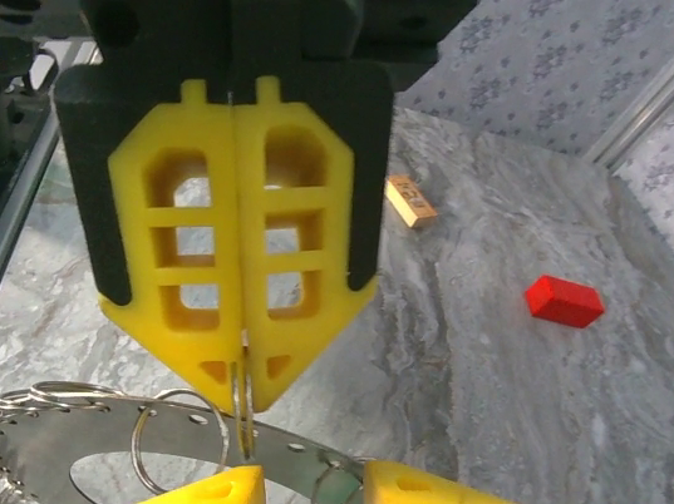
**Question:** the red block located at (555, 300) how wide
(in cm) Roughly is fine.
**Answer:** 4 centimeters

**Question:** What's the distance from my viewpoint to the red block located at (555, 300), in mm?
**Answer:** 438 millimeters

